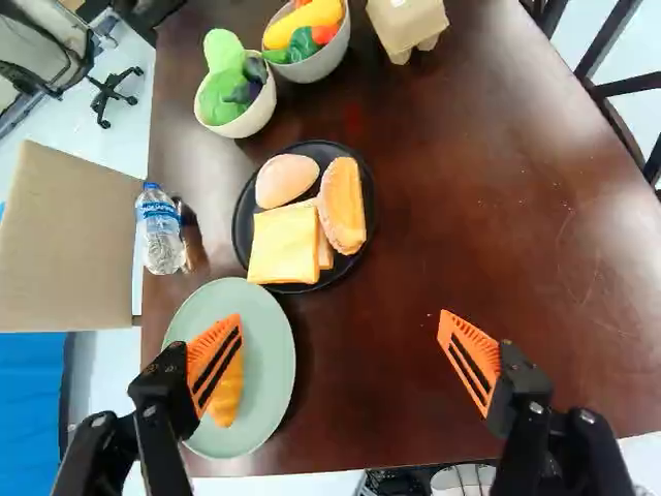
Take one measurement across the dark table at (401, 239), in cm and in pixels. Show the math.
Physical size ≈ 57.1 cm
Endpoints: (401, 67), (401, 464)
Size in the image = 464 - 67 = 397 px
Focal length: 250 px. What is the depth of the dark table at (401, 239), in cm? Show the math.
Depth = focal length · physical size / size in the image = 250 · 57.1 / 397 = 36.0 cm
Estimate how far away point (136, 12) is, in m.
1.552
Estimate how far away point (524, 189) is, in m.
0.305
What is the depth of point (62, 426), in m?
1.487
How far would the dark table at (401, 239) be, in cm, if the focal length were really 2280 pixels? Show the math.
Depth = focal length · physical size / size in the image = 2280 · 57.1 / 397 = 327.9 cm
